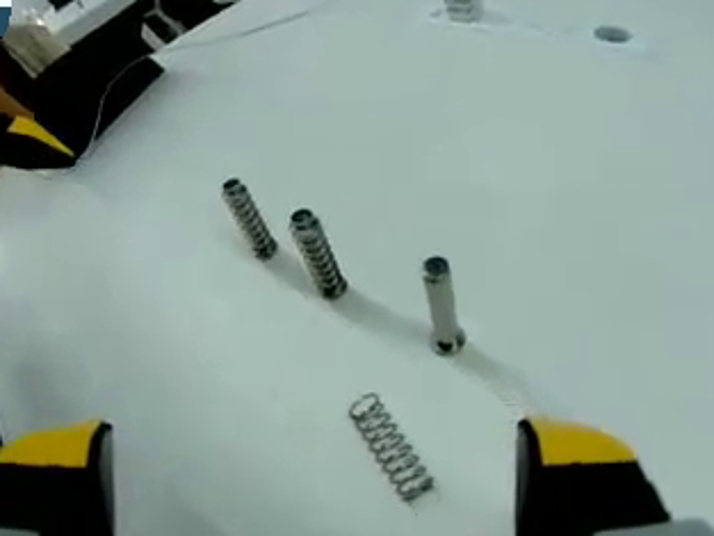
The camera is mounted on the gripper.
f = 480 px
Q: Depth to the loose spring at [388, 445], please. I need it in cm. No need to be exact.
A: 19
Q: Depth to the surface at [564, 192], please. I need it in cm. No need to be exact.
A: 27
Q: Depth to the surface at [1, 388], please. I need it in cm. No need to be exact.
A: 28
